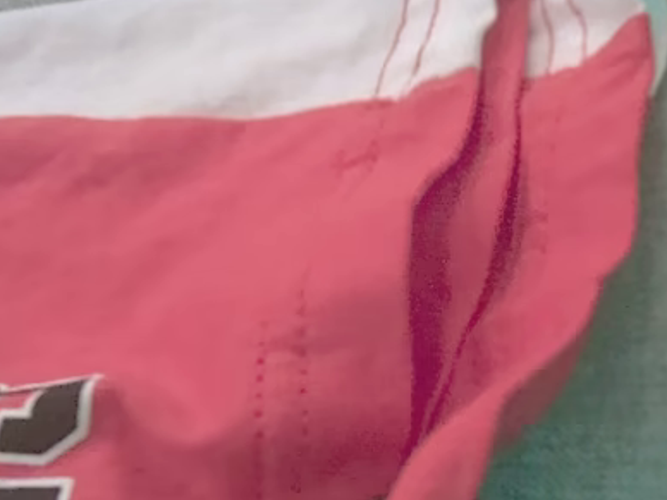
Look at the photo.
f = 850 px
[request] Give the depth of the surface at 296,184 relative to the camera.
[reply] It's 13 cm away.
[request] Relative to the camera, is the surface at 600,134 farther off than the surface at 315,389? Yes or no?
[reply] Yes.
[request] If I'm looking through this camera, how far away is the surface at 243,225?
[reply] The surface at 243,225 sits about 13 cm away.
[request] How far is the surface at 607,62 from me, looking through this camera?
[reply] 13 cm or so.
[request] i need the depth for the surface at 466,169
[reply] That's 12 cm.
